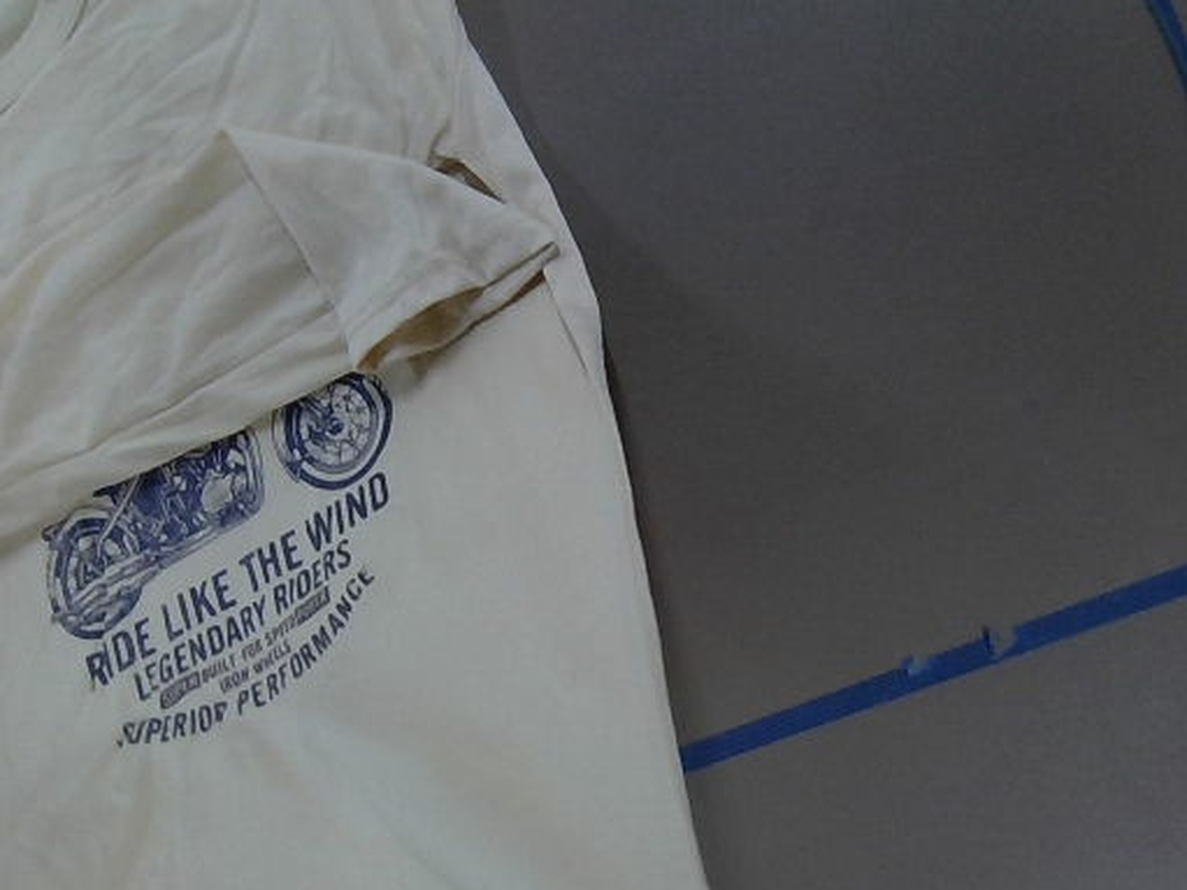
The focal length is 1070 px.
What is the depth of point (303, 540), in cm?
43.0
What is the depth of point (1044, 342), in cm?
37.3
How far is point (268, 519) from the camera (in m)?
0.434
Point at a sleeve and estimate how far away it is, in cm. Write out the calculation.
Pixel: (284, 266)
Edge pixels: (109, 210), (222, 434)
Apparent size = √((222 - 109)² + (434 - 210)²) = 251 px
Physical size ≈ 10.4 cm
Depth = focal length × physical size / apparent size = 1070 × 10.4 / 251 = 44.3 cm
